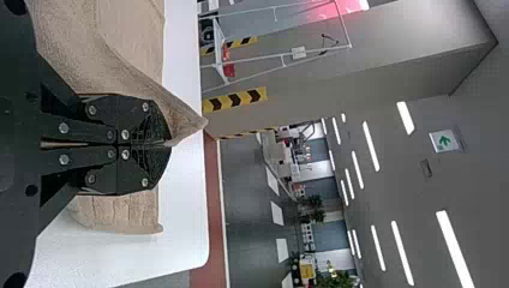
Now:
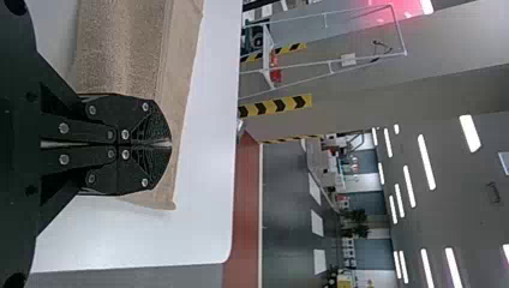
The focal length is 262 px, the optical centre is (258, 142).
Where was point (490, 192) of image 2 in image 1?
[424, 168]
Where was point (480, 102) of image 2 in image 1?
[414, 89]
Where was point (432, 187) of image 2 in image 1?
[377, 169]
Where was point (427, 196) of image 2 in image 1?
[374, 177]
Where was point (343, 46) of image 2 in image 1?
[294, 39]
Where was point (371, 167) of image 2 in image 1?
[323, 155]
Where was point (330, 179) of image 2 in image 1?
[286, 169]
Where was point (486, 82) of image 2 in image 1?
[418, 71]
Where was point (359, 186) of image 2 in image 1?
[313, 174]
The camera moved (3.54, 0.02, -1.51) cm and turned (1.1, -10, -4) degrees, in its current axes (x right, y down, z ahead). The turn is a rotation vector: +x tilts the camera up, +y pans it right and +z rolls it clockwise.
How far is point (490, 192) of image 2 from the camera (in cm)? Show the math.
Match in image 1: (424, 168)
Lens distortion: small
Corrected for the turn = (424, 168) rotated by (-1.1, 10, 4) degrees = (495, 192)
Shift in x = 495 - 490 = 5 px, too small to triangulate
Estimated depth: about 323.4 cm
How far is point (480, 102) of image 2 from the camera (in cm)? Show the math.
Match in image 1: (414, 89)
Lens distortion: small
Corrected for the turn = (414, 89) rotated by (-1.1, 10, 4) degrees = (487, 102)
Shift in x = 487 - 480 = 7 px, too small to triangulate
Estimated depth: about 231.0 cm
